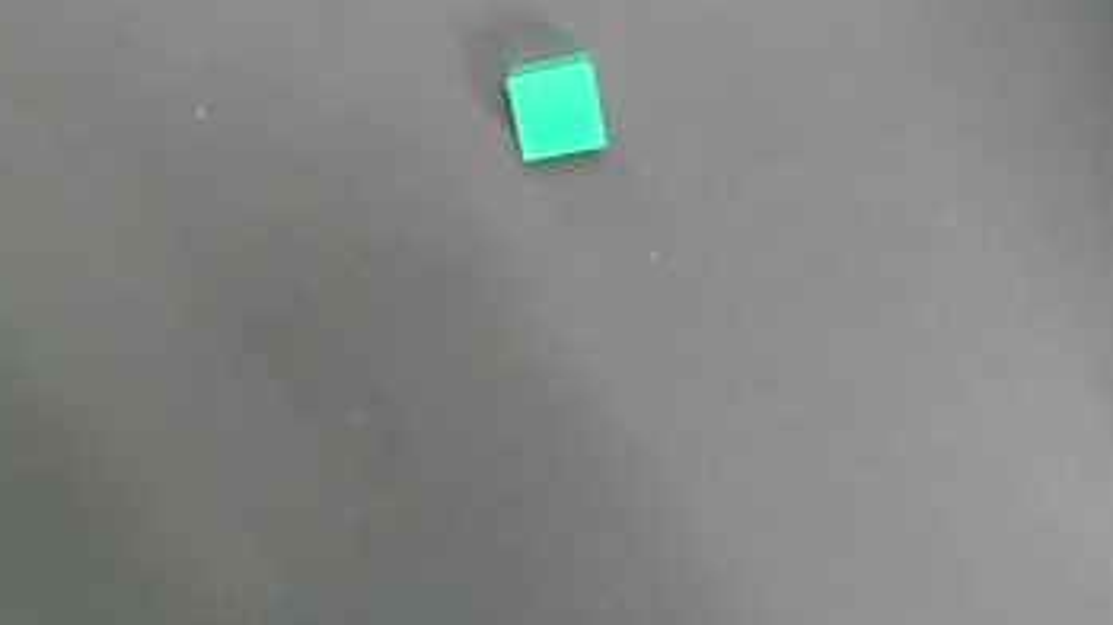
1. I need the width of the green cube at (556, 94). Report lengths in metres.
About 0.037 meters.
